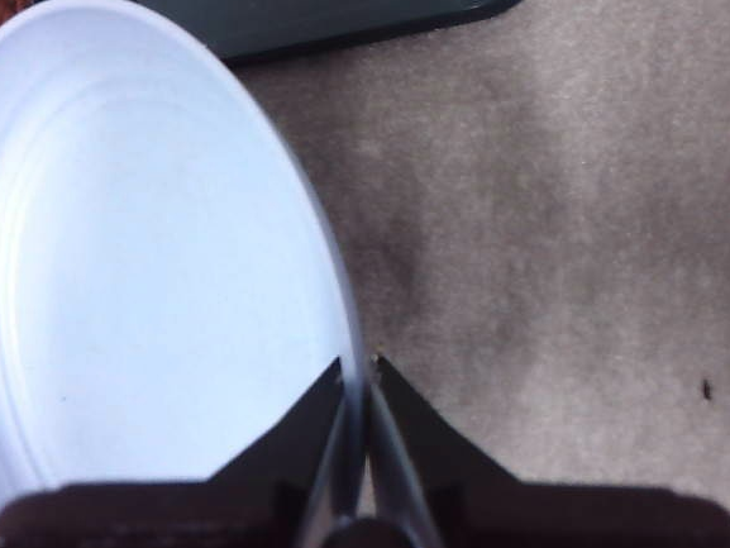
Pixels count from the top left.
what is distance of the point at (445, 546) to the camera
Report lengths in inches. -> 2.7
For this image, determine the depth of the point at (561, 470). Report lengths in inches. -> 7.1
For the point at (22, 262) and the point at (690, 277), whose distance to the camera is larger? -> point at (22, 262)
